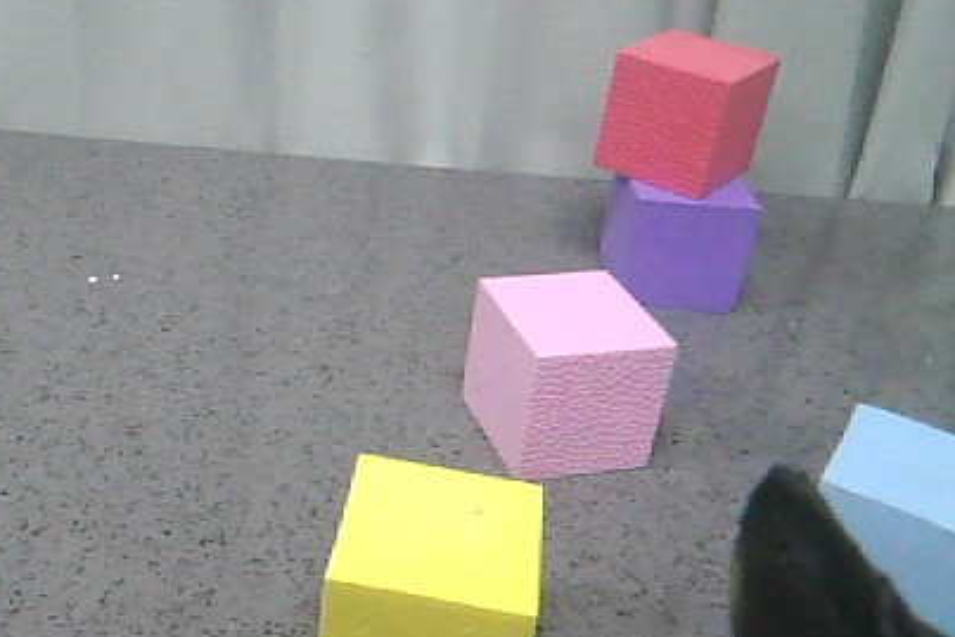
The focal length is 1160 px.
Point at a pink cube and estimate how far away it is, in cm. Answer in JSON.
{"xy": [569, 361], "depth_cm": 44.2}
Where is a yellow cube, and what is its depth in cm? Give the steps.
Position in the image: (432, 578)
Endpoints: (326, 587), (533, 627)
Span in the image = √((533 - 326)² + (627 - 587)²) = 211 px
Physical span ≈ 5.8 cm
Depth = focal length × physical span / span in the image = 1160 × 5.8 / 211 = 31.9 cm
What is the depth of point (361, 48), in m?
0.710
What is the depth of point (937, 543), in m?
0.372
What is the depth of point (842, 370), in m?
0.567
